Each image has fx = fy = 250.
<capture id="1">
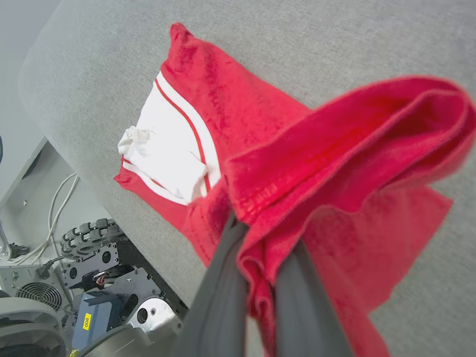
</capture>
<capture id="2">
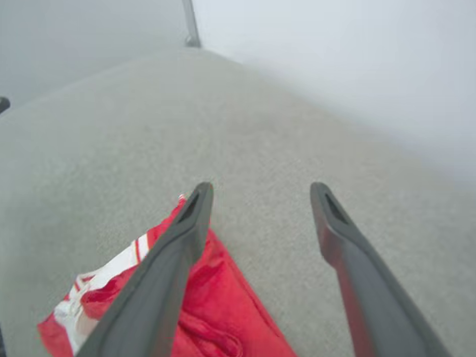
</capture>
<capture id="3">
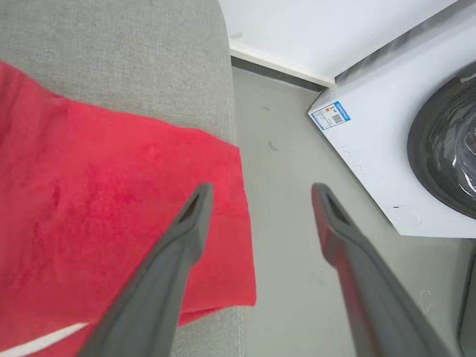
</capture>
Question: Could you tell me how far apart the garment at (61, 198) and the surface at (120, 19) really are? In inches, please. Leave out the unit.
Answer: 6.2

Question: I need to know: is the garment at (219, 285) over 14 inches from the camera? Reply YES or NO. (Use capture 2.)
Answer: NO

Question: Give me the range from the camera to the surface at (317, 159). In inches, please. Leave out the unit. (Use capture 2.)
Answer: 13.2

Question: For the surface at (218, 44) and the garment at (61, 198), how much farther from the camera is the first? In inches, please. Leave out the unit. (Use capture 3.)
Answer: 4.4

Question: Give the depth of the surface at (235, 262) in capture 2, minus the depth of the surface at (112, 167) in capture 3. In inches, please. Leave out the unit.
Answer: 2.7

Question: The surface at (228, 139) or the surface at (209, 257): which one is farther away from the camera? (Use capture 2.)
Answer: surface at (228, 139)

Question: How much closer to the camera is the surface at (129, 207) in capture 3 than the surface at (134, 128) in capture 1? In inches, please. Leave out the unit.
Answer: 2.9

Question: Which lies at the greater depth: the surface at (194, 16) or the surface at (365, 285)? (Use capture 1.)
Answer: surface at (194, 16)

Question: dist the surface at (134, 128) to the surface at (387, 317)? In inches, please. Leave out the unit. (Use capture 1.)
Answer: 10.6

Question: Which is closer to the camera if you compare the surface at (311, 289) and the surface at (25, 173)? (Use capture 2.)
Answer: surface at (311, 289)

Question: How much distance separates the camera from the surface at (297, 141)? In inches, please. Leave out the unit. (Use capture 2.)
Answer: 14.2

